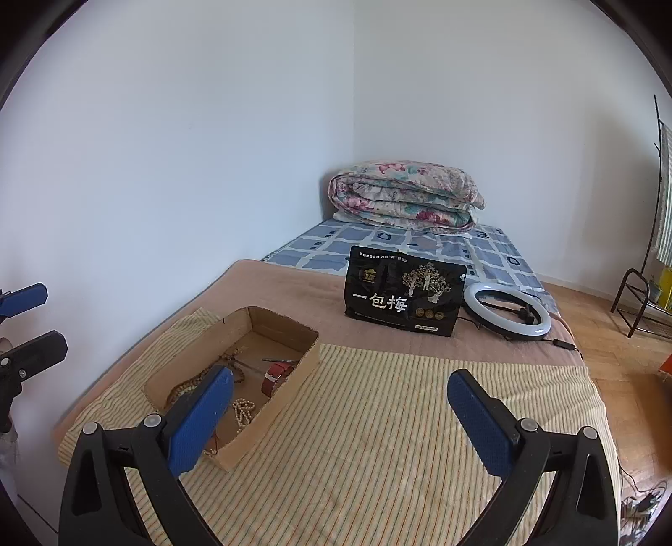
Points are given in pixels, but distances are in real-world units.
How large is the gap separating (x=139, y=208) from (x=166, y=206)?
7.6 cm

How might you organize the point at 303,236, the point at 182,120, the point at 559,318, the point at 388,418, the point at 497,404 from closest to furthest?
the point at 497,404, the point at 388,418, the point at 182,120, the point at 559,318, the point at 303,236

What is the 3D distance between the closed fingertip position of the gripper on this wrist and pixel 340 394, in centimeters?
27.5

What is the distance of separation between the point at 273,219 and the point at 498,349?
820mm

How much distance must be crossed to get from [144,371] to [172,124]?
53.0cm

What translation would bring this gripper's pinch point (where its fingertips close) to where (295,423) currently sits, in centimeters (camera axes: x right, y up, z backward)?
(-6.0, -14.8, -19.8)

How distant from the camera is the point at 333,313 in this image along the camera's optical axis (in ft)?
1.856

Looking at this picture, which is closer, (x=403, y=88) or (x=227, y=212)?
(x=227, y=212)

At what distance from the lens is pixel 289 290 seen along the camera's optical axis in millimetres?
646

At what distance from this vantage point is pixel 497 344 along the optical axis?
1.514 feet

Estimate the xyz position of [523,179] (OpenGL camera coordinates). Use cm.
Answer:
(118.0, 71.7, -121.2)

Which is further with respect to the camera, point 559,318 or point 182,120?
point 559,318

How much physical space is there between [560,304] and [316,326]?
63.87 inches

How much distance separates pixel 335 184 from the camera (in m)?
1.163

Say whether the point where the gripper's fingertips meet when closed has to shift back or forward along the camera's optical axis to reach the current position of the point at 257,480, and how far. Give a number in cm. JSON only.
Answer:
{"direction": "forward", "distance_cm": 11.8}

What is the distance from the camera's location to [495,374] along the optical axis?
387 millimetres

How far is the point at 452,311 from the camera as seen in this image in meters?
0.465

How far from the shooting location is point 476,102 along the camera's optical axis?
1.093 metres

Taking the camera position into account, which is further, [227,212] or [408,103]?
[408,103]

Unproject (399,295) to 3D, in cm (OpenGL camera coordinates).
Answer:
(12.2, -0.7, -50.2)

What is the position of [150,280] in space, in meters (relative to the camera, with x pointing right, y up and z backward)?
(-0.421, 0.026, -0.474)

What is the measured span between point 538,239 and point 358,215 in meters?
1.266

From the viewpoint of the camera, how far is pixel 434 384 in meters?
0.384

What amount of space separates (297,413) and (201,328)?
29.5 centimetres

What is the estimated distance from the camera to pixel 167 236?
49.7cm

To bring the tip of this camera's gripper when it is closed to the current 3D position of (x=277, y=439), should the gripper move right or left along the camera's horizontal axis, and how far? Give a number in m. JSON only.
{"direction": "left", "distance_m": 0.082}

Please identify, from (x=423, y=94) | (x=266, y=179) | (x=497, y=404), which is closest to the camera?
(x=497, y=404)
